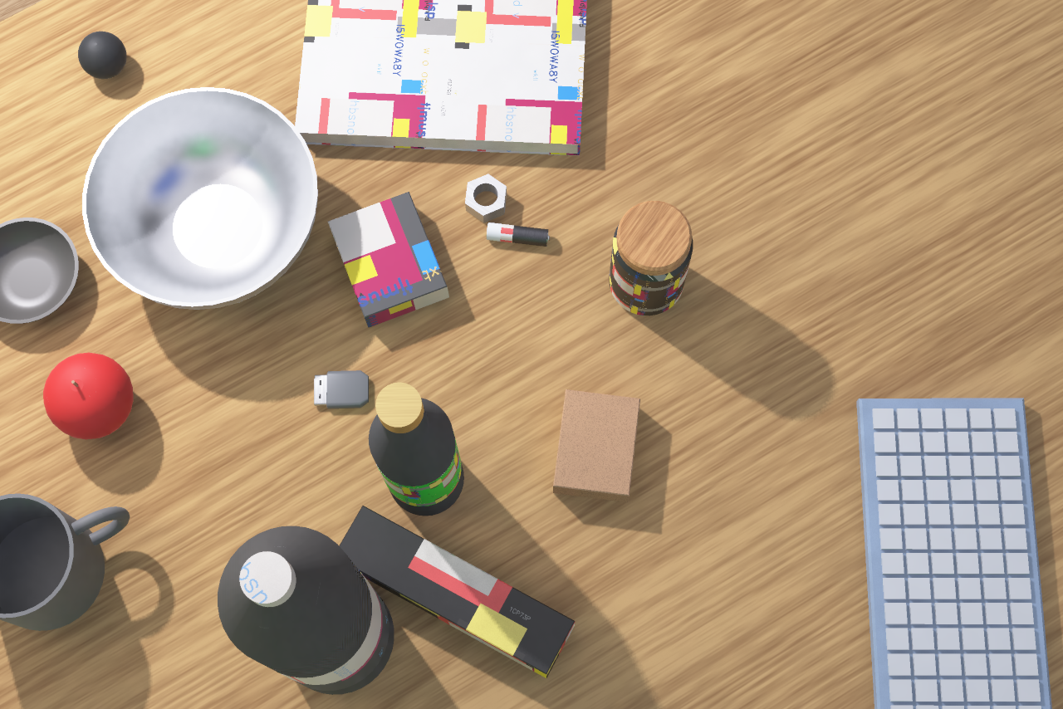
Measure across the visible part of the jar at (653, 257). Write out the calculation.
Real span ≈ 5.9 cm
Edges: (612, 251), (689, 264)
Span in the image = √((689 - 612)² + (264 - 251)²) = 78 px
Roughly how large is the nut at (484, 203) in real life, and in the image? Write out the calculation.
Real span ≈ 4.0 cm
Edges: (483, 222), (488, 175)
Span in the image = √((488 - 483)² + (222 - 175)²) = 47 px
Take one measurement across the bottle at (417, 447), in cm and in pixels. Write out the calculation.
Real span ≈ 5.8 cm
Edges: (377, 467), (452, 430)
Span in the image = √((452 - 377)² + (467 - 430)²) = 84 px
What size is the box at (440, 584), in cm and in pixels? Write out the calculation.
Real span ≈ 18.4 cm
Edges: (347, 533), (561, 650)
Span in the image = √((561 - 347)² + (650 - 533)²) = 244 px
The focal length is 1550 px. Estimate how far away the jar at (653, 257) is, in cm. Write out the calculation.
Depth = focal length · real span / span in the image = 1550 · 5.9 / 78 = 117.2 cm
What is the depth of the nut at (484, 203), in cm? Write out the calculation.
Depth = focal length · real span / span in the image = 1550 · 4.0 / 47 = 131.9 cm
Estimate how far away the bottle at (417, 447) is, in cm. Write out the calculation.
Depth = focal length · real span / span in the image = 1550 · 5.8 / 84 = 107.0 cm
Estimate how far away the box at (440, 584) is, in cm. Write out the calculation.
Depth = focal length · real span / span in the image = 1550 · 18.4 / 244 = 116.9 cm
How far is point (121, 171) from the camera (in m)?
1.257
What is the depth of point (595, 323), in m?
1.258
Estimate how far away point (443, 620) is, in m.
1.180
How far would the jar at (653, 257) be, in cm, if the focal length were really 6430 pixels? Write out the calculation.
Depth = focal length · real span / span in the image = 6430 · 5.9 / 78 = 486.4 cm
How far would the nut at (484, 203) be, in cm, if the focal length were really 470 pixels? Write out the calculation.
Depth = focal length · real span / span in the image = 470 · 4.0 / 47 = 40.0 cm
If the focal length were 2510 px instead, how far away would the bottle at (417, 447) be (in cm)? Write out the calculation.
Depth = focal length · real span / span in the image = 2510 · 5.8 / 84 = 173.3 cm
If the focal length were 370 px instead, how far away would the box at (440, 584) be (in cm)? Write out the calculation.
Depth = focal length · real span / span in the image = 370 · 18.4 / 244 = 27.9 cm
